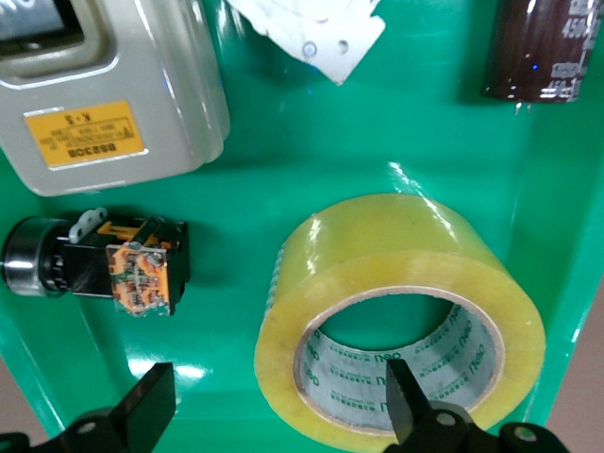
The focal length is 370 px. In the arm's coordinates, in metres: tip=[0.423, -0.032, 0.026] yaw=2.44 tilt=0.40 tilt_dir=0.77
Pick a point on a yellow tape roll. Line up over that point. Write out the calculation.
Yellow tape roll: at (372, 245)
Going straight down, the gripper lands at: (282, 368)
Offset right in the image ≈ 0.035 m
Offset up in the image ≈ 0.069 m
Image right, in the arm's axes = (cos(yaw), sin(yaw)) = (cos(2.44), sin(2.44)) = (-0.764, 0.645)
Image up, in the arm's axes = (-sin(yaw), cos(yaw)) = (-0.645, -0.764)
Move = offset right × image right + offset up × image up = 0.035 × (-0.764, 0.645) + 0.069 × (-0.645, -0.764) = (-0.071, -0.030) m
New position = tip + move = (0.423, -0.032) + (-0.071, -0.030) = (0.352, -0.062) m
Distance to move = √((-0.071)² + (-0.030)²) = 0.077 m
Lined up already (within 0.02 m)? 0.077 ≥ 0.02, so no
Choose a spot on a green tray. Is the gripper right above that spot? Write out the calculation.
Green tray: at (313, 143)
Going straight down, the gripper lands at: (282, 368)
Offset right in the image ≈ 0.014 m
Offset up in the image ≈ 0.093 m
Image right, in the arm's axes = (cos(yaw), sin(yaw)) = (cos(2.44), sin(2.44)) = (-0.764, 0.645)
Image up, in the arm's axes = (-sin(yaw), cos(yaw)) = (-0.645, -0.764)
Move = offset right × image right + offset up × image up = 0.014 × (-0.764, 0.645) + 0.093 × (-0.645, -0.764) = (-0.071, -0.062) m
New position = tip + move = (0.423, -0.032) + (-0.071, -0.062) = (0.352, -0.094) m
Distance to move = √((-0.071)² + (-0.062)²) = 0.094 m
Lined up (within 0.02 m)? 0.094 ≥ 0.02, so no
